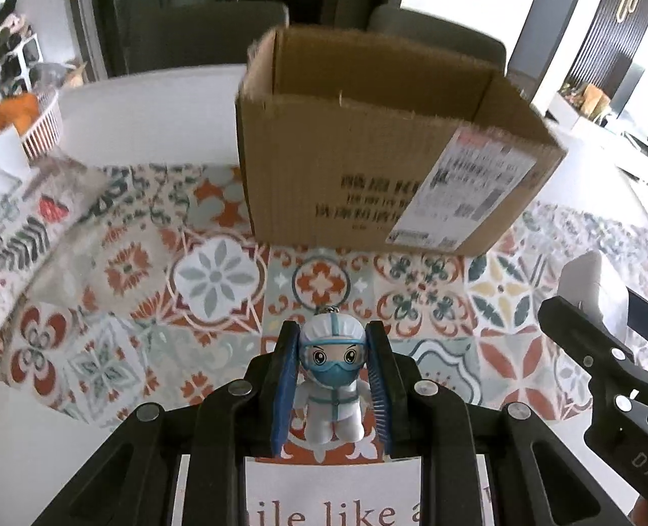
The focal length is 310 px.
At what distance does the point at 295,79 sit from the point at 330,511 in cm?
38.4

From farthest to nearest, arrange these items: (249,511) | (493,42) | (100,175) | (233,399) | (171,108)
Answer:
1. (493,42)
2. (171,108)
3. (100,175)
4. (249,511)
5. (233,399)

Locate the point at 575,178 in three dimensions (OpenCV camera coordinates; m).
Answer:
(0.478, -0.157, 0.430)

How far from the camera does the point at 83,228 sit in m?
0.274

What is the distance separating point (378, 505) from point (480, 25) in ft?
5.363

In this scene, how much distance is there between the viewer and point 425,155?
0.185m

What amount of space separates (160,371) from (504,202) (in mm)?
311

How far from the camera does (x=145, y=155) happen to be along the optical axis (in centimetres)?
34.1

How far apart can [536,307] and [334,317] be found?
283mm

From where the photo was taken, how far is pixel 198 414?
0.066 metres

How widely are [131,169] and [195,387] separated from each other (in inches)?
11.05

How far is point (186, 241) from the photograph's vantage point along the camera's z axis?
279 mm

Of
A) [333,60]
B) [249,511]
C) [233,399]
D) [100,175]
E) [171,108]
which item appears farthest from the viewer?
[171,108]

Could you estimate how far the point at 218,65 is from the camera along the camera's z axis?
1.694 feet

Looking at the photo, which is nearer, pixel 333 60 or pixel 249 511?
pixel 249 511

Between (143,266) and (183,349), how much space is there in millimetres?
94

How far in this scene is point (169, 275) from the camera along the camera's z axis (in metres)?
0.258

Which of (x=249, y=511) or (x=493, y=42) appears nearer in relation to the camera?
(x=249, y=511)

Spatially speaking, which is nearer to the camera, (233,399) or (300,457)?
(233,399)

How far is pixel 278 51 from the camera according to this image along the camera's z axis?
0.246 m

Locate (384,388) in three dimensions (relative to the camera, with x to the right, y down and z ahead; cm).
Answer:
(1.6, 3.5, 7.9)

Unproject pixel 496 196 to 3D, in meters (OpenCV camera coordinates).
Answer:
(0.137, -0.052, 0.215)

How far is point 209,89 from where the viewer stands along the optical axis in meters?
0.436
